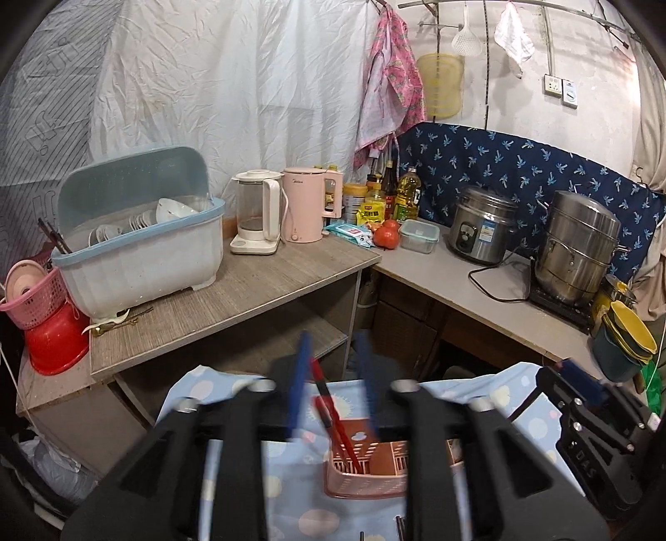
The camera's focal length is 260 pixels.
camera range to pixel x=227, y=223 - 77 cm.
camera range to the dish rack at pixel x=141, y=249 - 38 cm.
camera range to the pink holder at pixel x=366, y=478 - 16 cm.
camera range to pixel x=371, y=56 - 89 cm.
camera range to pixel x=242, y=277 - 60 cm.
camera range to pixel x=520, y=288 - 71 cm.
